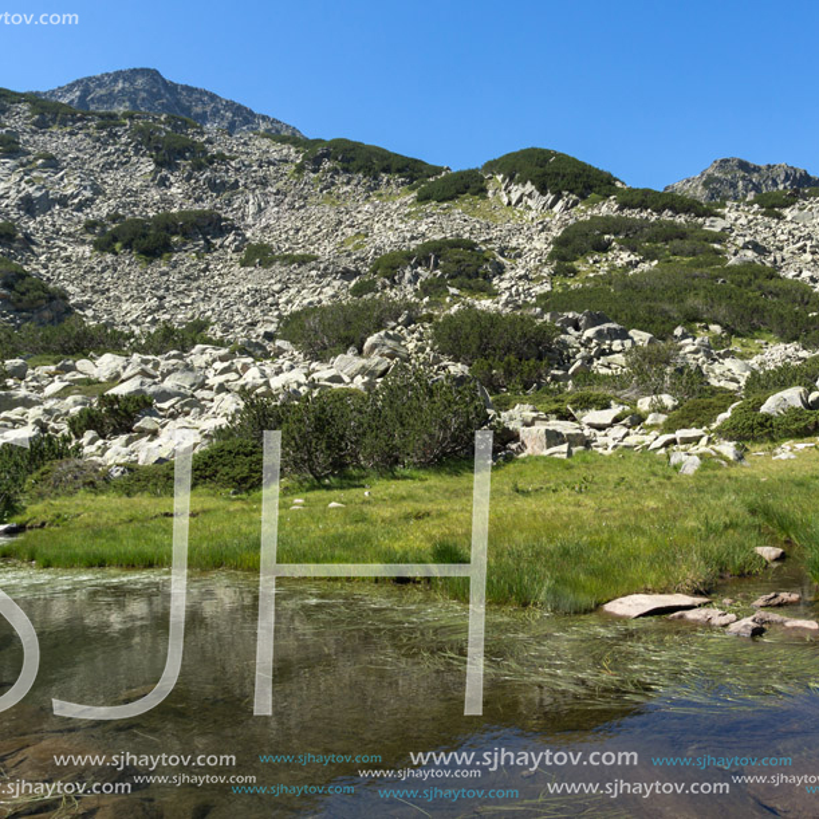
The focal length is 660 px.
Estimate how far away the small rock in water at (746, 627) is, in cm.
668.0
